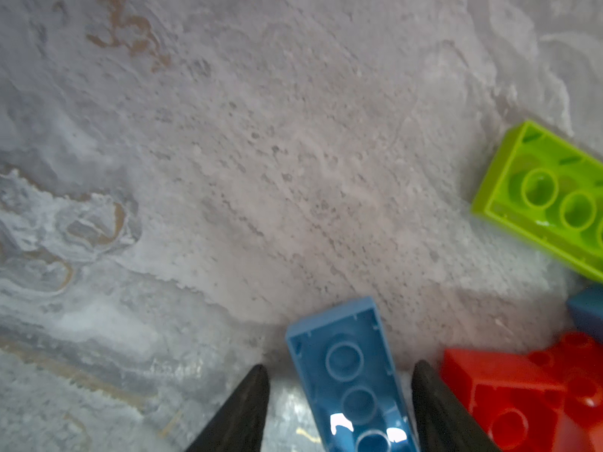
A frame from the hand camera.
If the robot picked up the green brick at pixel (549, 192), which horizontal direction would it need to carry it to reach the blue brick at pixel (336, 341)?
left
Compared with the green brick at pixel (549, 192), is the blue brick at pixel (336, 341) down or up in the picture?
down
